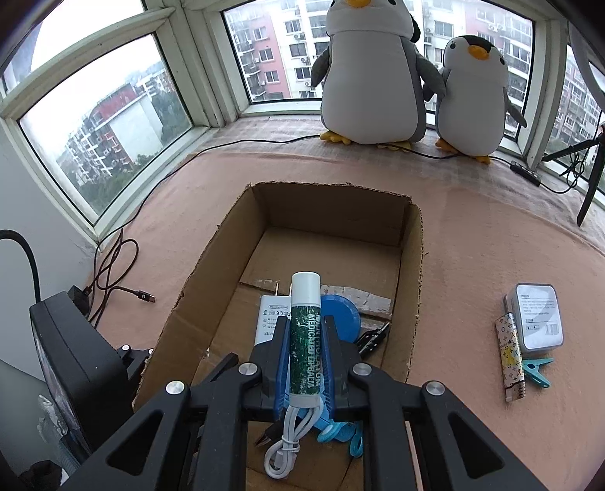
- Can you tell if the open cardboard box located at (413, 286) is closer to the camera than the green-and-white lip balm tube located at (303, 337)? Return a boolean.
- false
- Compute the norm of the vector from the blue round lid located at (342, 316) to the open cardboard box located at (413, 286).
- about 62 mm
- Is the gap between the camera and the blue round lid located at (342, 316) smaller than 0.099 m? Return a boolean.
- false
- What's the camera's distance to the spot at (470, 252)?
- about 215 mm
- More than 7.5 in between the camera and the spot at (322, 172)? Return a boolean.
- true
